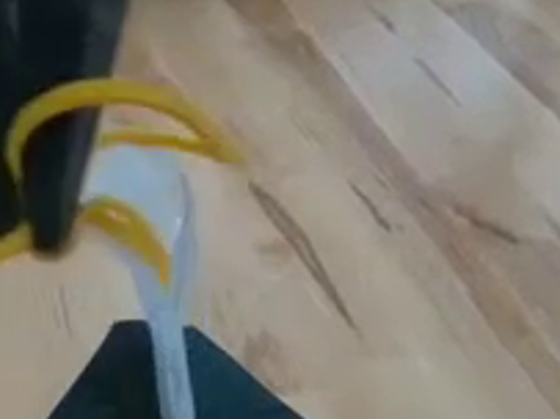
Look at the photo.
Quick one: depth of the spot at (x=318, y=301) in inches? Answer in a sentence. I'd estimate 14.1 inches.
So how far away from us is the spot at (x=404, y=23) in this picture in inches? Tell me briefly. Somewhere near 22.2 inches.
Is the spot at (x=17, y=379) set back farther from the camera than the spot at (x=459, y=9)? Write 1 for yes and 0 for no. 0
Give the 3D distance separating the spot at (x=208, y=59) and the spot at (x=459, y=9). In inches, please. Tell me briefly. About 6.6 inches, straight-line.
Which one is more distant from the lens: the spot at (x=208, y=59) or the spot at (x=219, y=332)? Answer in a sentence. The spot at (x=208, y=59) is further.
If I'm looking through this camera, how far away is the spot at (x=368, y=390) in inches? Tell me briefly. About 12.7 inches from the camera.
